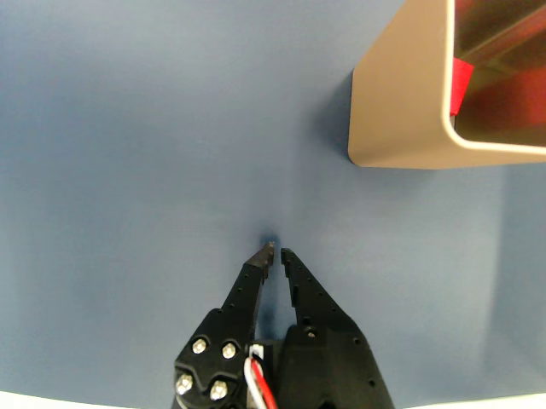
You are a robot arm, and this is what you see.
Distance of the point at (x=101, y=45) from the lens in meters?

Around 0.147 m.

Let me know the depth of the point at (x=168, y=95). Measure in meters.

Somewhere near 0.150 m.

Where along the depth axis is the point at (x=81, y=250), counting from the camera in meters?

I'd estimate 0.155 m.

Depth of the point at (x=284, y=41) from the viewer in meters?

It's about 0.150 m away.

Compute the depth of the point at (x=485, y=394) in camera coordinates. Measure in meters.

Roughly 0.167 m.

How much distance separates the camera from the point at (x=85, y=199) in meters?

0.153 m.

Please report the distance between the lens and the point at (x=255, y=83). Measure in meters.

It's roughly 0.151 m from the lens.

